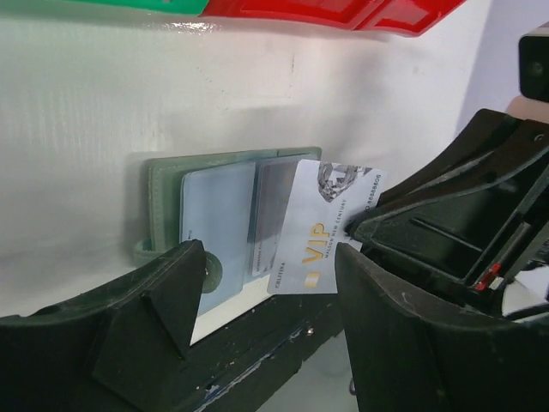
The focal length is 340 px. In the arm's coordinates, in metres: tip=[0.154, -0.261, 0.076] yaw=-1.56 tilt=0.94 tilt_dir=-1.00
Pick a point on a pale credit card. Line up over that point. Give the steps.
Pale credit card: at (330, 193)
Spot straight below the gripper: (191, 208)
Gap right in the picture ~ 0.051 m
Gap up in the picture ~ 0.009 m
Picture right, in the arm's axes = (cos(yaw), sin(yaw)) = (cos(-1.56), sin(-1.56)) = (0.011, -1.000)
Picture up, in the arm's axes = (-sin(yaw), cos(yaw)) = (1.000, 0.011)
Move = gap right * picture right + gap up * picture up = 0.051 * (0.011, -1.000) + 0.009 * (1.000, 0.011) = (0.010, -0.051) m
Target = tip + move = (0.154, -0.261) + (0.010, -0.051) = (0.164, -0.312) m
Length of the move = sqrt(0.010**2 + (-0.051)**2) = 0.052 m
Lined up before moving (within 0.02 m)? 0.052 >= 0.02, so no
